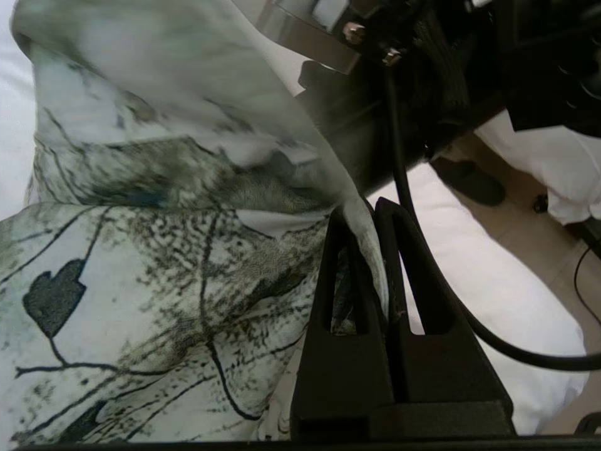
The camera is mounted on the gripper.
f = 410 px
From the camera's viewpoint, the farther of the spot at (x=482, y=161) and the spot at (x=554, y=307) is the spot at (x=482, y=161).
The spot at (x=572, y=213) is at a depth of 1.05 m.
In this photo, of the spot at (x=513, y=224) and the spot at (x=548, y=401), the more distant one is the spot at (x=513, y=224).
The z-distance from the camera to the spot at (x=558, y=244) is 1.30 m.
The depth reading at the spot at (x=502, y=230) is 1.31 m.
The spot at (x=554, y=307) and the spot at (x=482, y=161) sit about 1.01 m from each other.
